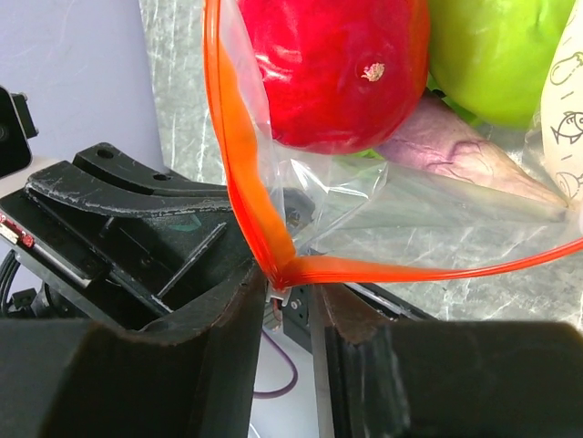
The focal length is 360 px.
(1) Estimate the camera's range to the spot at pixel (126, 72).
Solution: About 55.1 centimeters.
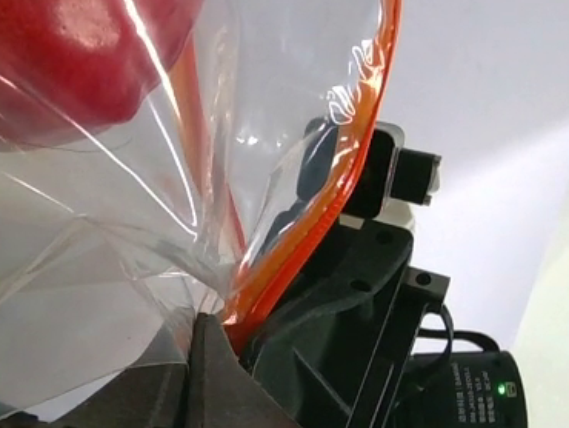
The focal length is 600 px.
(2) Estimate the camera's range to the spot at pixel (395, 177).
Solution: About 28.3 centimeters.
